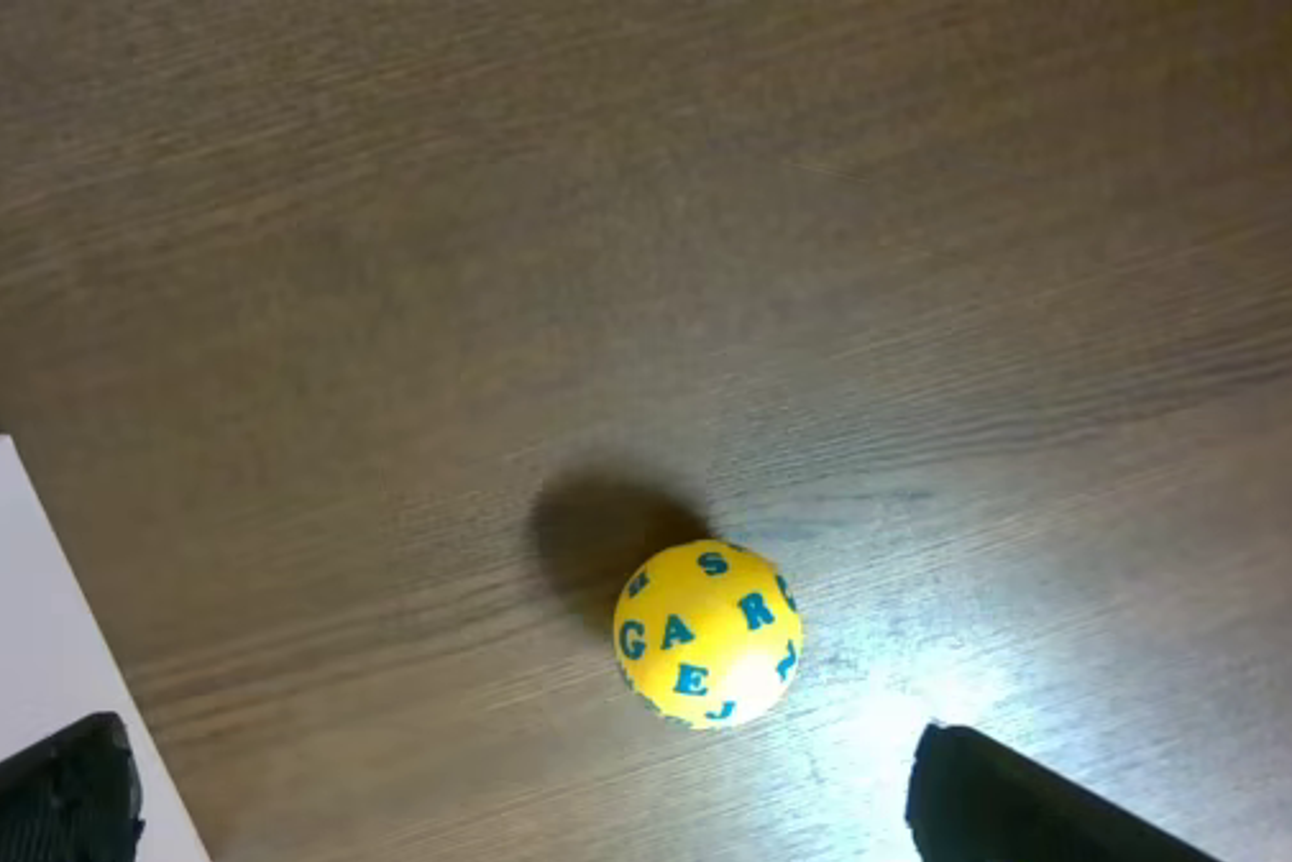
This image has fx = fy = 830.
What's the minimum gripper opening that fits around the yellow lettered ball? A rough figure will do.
About 60 mm
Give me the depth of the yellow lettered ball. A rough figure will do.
About 266 mm
